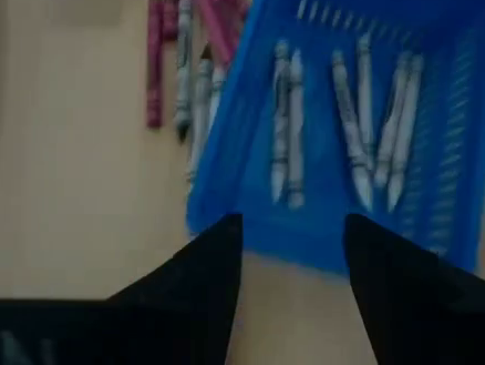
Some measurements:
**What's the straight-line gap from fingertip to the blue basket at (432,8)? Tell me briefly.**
Estimated at 6 inches.

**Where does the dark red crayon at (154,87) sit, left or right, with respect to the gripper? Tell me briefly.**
Should be left.

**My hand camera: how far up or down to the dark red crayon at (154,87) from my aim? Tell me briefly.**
About 1 inch up.

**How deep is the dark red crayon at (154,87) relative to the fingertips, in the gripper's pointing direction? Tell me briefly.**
4 inches more.

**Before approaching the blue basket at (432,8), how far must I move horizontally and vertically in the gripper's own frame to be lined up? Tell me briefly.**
It's 3 inches right and 3 inches up.

